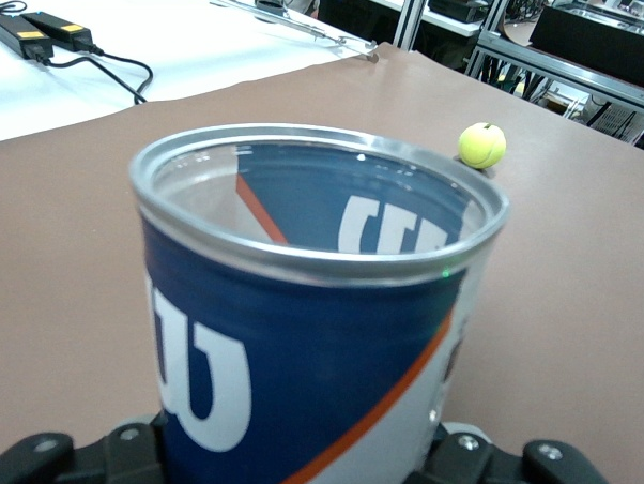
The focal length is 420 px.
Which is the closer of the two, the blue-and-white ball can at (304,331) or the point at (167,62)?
The blue-and-white ball can at (304,331) is nearer.
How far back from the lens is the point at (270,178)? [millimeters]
The camera is 157 millimeters from the point at (270,178).
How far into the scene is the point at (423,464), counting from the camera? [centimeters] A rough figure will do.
Roughly 10 centimeters.
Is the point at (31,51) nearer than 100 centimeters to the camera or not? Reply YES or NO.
YES
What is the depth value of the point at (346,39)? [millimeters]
Around 1025 millimeters.
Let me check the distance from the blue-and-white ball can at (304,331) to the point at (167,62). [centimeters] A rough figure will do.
I'd say 78 centimeters.
